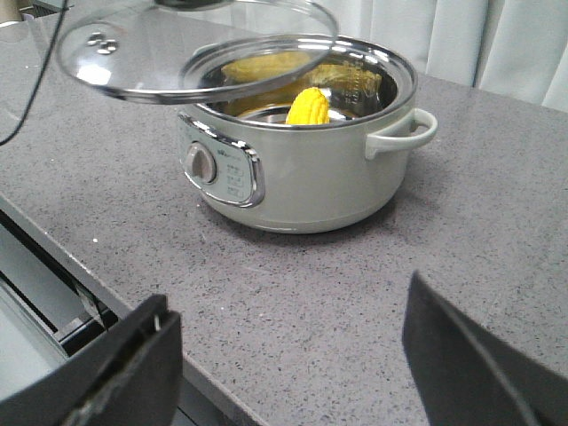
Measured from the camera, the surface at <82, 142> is 60.3 cm away.
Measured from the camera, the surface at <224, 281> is 40.3 cm away.
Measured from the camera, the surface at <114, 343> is 8.7 cm away.
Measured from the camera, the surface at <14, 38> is 94.2 cm away.
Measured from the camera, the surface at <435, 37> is 72.6 cm away.
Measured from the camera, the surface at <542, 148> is 58.2 cm away.
